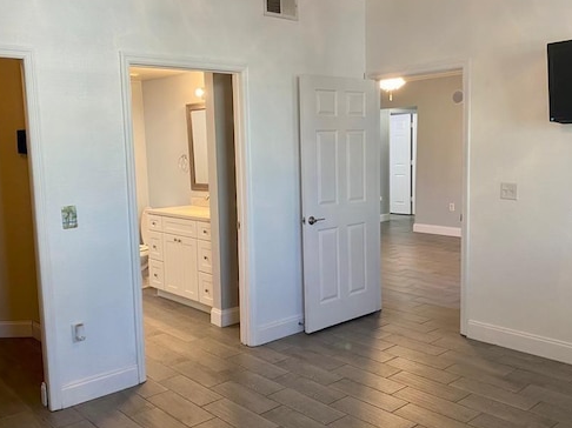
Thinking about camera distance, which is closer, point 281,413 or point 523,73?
point 281,413

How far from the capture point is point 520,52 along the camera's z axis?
3.86 metres

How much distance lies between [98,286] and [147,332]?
4.42ft

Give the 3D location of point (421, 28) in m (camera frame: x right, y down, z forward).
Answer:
(1.09, -1.49, 4.42)

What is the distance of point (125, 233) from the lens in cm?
347

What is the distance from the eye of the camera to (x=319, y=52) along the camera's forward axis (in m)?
4.49

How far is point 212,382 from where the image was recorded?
3.60 m

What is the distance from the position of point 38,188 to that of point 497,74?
3.20 m

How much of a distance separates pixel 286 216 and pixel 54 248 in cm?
183

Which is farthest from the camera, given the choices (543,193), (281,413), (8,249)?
(8,249)

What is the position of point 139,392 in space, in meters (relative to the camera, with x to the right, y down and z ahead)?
(-0.95, 1.15, 3.49)

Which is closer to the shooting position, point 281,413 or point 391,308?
point 281,413

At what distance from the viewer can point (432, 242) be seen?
853cm

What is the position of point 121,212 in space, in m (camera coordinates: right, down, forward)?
(-1.05, -0.01, 3.45)

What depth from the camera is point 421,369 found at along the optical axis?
376 cm

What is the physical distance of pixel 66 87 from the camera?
10.3 feet

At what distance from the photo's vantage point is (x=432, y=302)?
5350mm

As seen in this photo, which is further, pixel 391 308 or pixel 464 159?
pixel 391 308

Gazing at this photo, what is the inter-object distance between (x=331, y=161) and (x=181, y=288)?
1.99 m

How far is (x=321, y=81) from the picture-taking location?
4.37 metres

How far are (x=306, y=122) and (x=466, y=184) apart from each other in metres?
1.32

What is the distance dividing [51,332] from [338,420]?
1757 mm

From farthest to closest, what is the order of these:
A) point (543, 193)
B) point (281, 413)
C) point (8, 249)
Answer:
1. point (8, 249)
2. point (543, 193)
3. point (281, 413)
